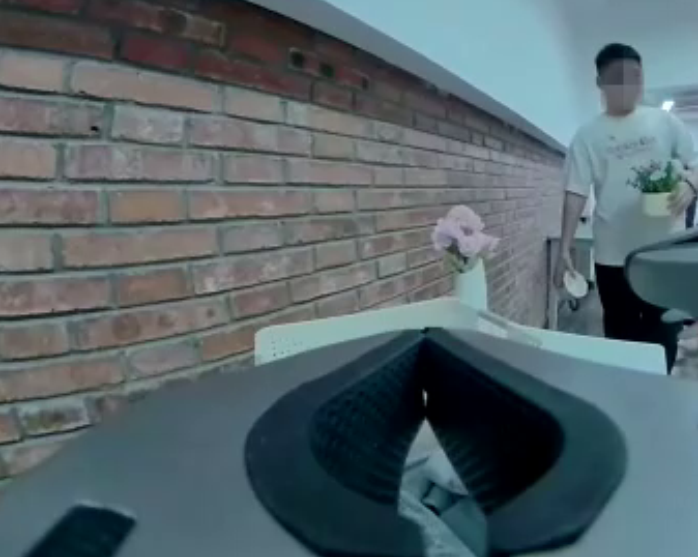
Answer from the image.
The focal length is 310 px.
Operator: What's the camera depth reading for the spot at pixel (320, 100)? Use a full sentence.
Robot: The image puts the spot at pixel (320, 100) at a depth of 58 cm.
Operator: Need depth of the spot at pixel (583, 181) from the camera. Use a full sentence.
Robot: The image puts the spot at pixel (583, 181) at a depth of 98 cm.
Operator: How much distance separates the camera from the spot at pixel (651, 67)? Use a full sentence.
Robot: Seen from the camera, the spot at pixel (651, 67) lies at a depth of 166 cm.
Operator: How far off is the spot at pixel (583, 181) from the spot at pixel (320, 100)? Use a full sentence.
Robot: The spot at pixel (320, 100) and the spot at pixel (583, 181) are 108 cm apart.
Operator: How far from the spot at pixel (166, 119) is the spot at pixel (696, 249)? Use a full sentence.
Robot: As the crow flies, the spot at pixel (696, 249) to the spot at pixel (166, 119) is 59 cm.
